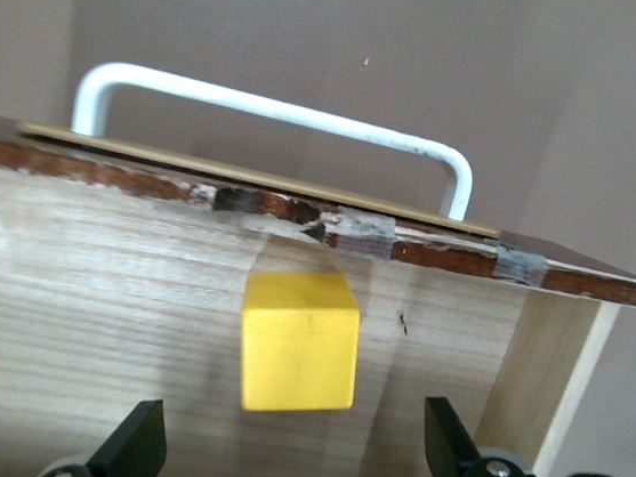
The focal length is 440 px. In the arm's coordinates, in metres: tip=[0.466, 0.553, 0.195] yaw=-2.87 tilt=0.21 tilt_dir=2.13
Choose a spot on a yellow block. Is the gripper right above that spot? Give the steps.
Yellow block: at (299, 340)
Going straight down, the gripper lands at: (295, 379)
Gap right in the picture ~ 0.003 m
Gap up in the picture ~ 0.018 m
Picture right, in the arm's axes = (cos(yaw), sin(yaw)) = (cos(-2.87), sin(-2.87)) = (-0.963, -0.268)
Picture up, in the arm's axes = (-sin(yaw), cos(yaw)) = (0.268, -0.963)
Move = gap right * picture right + gap up * picture up = 0.003 * (-0.963, -0.268) + 0.018 * (0.268, -0.963) = (0.002, -0.018) m
Target = tip + move = (0.466, 0.553) + (0.002, -0.018) = (0.468, 0.535) m
Length of the move = sqrt(0.002**2 + (-0.018)**2) = 0.018 m
Lined up (within 0.02 m)? 0.018 < 0.02, so yes
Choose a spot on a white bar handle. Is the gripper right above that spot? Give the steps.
White bar handle: at (276, 114)
Going straight down, the gripper lands at: (295, 379)
Gap right in the picture ~ -0.004 m
Gap up in the picture ~ 0.103 m
Picture right, in the arm's axes = (cos(yaw), sin(yaw)) = (cos(-2.87), sin(-2.87)) = (-0.963, -0.268)
Picture up, in the arm's axes = (-sin(yaw), cos(yaw)) = (0.268, -0.963)
Move = gap right * picture right + gap up * picture up = -0.004 * (-0.963, -0.268) + 0.103 * (0.268, -0.963) = (0.031, -0.098) m
Target = tip + move = (0.466, 0.553) + (0.031, -0.098) = (0.497, 0.455) m
Length of the move = sqrt(0.031**2 + (-0.098)**2) = 0.103 m
Lined up (within 0.02 m)? 0.103 >= 0.02, so no
